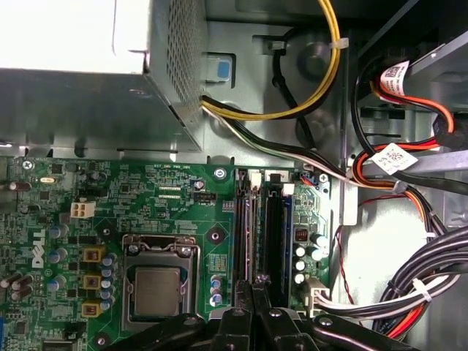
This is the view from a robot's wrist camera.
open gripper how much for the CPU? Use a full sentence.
The true width of the CPU is 3.0 cm.
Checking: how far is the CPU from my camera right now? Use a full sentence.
The range from the camera to the CPU is 19.4 cm.
